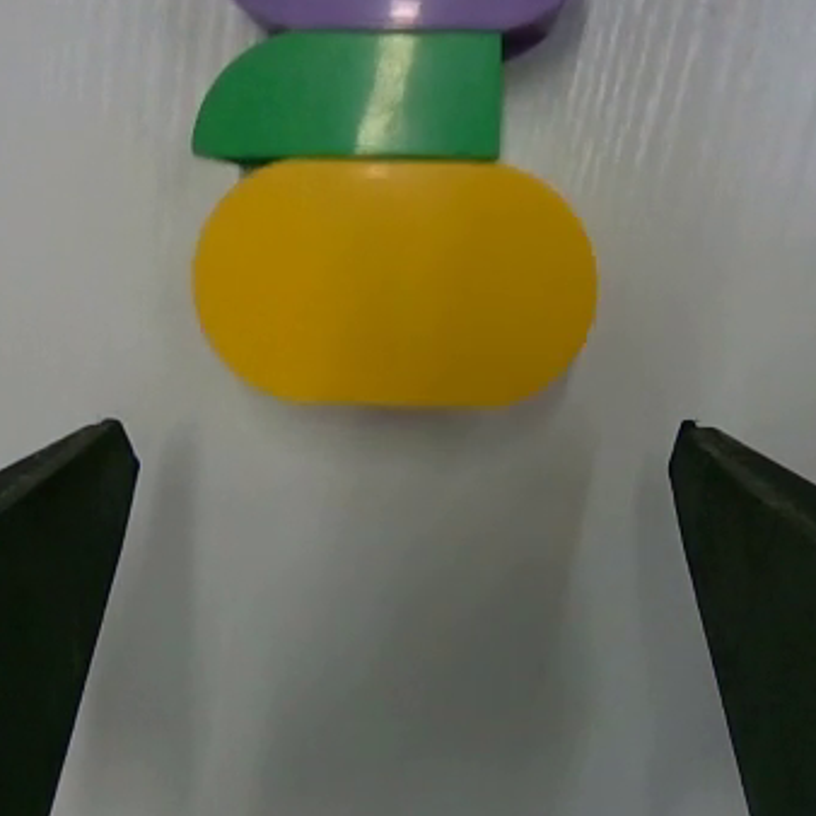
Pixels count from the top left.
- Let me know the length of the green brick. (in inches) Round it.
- about 2 inches
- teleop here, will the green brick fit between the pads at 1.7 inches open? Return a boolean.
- true
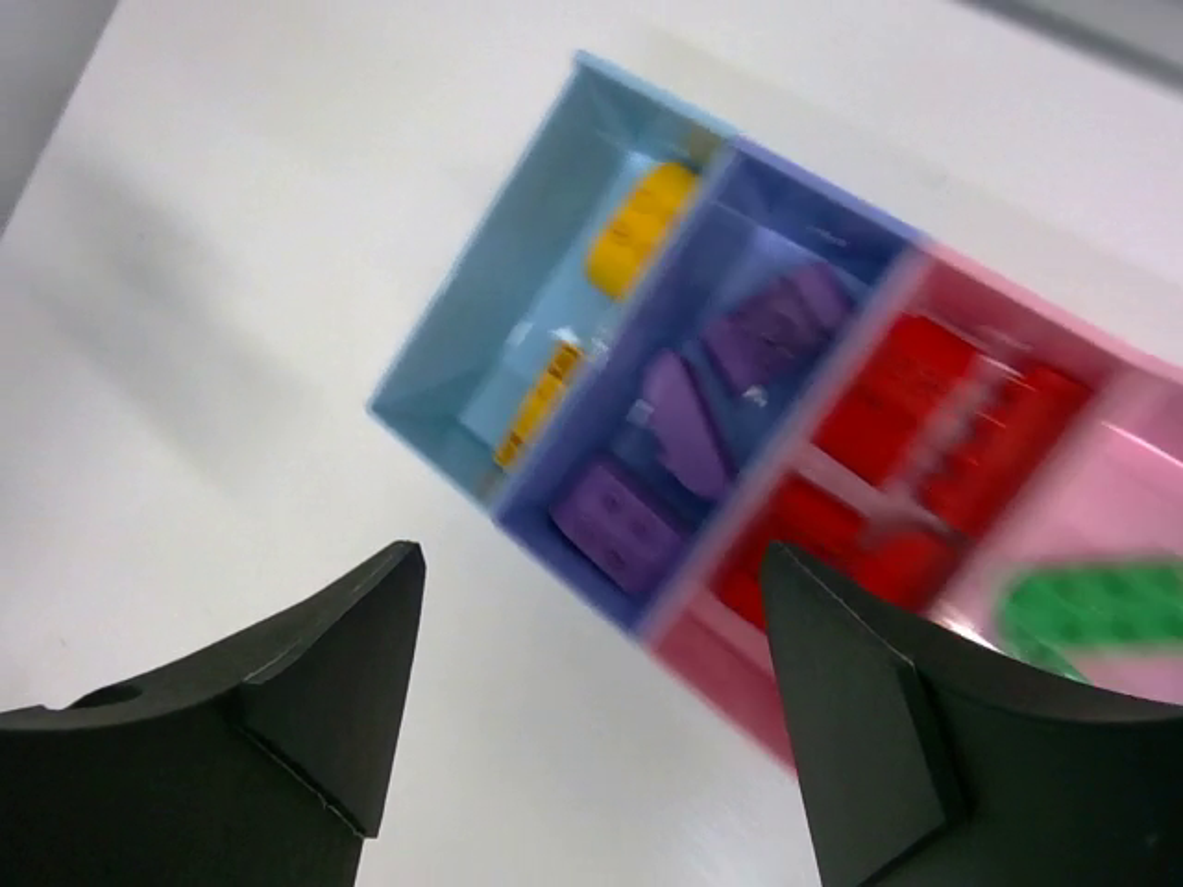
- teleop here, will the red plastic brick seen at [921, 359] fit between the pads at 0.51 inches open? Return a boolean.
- false
